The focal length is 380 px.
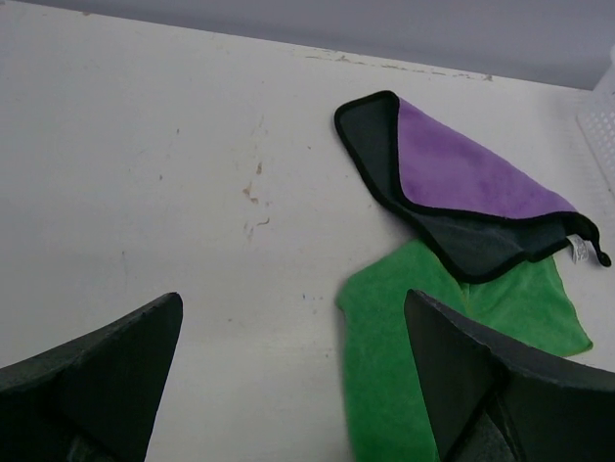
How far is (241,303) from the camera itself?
0.379 metres

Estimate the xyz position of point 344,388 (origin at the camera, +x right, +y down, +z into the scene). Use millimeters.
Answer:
(36, 152, 367)

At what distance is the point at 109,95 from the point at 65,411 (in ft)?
1.461

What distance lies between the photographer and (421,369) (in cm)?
12.8

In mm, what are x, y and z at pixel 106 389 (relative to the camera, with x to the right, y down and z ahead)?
(-49, 38, 93)

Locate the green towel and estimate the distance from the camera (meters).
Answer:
(387, 388), 0.371 meters

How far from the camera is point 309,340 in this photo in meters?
0.378

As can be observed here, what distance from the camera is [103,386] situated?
9.1cm

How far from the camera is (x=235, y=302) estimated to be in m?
0.378

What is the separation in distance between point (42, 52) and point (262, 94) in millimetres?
254

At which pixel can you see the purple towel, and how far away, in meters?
[465, 182], 0.467 meters

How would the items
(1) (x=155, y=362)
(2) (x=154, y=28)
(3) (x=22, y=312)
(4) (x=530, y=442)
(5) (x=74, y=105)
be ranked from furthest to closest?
(2) (x=154, y=28) → (5) (x=74, y=105) → (3) (x=22, y=312) → (1) (x=155, y=362) → (4) (x=530, y=442)

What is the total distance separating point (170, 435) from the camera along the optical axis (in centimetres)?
32.6

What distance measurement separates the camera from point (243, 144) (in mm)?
447

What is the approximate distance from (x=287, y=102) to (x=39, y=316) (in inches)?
13.81

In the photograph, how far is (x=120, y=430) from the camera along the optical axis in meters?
0.100

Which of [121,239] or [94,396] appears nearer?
[94,396]

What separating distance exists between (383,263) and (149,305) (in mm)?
315

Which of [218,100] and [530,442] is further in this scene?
[218,100]
